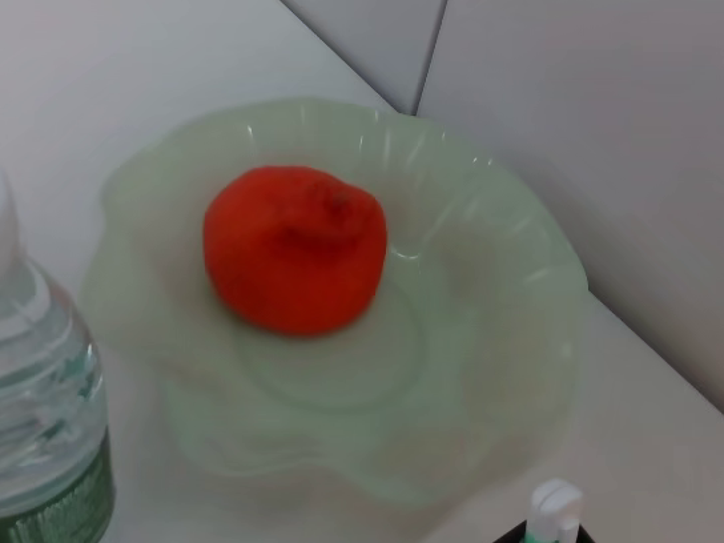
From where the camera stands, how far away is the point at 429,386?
0.376 m

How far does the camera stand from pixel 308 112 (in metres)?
0.409

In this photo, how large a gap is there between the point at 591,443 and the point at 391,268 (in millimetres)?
130

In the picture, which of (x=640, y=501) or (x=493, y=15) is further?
(x=493, y=15)

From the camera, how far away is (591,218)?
0.435m

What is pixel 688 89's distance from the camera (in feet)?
1.183

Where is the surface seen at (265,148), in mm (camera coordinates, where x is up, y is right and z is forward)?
(60, -47, 395)

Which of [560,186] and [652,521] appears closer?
[652,521]

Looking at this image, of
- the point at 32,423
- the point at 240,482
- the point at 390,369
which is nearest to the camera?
the point at 32,423

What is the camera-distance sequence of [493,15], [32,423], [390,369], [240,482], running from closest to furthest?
[32,423] < [240,482] < [390,369] < [493,15]

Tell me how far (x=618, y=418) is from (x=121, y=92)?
1.088ft

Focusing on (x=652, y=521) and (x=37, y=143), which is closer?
(x=652, y=521)

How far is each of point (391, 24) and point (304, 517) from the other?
0.307 m

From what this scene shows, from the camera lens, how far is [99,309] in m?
0.377

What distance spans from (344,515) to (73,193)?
0.220 metres

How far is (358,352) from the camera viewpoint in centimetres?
38.0

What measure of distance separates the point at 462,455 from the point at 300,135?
175 millimetres

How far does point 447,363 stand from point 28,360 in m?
0.222

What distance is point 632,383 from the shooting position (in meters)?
0.402

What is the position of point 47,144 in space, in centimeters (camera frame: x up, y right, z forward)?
(6.9, -17.0, 44.4)

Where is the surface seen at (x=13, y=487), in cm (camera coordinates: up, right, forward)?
(-5.8, -9.3, 22.0)

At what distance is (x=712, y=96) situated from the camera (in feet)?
1.159

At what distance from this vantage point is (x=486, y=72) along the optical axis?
1.486 ft
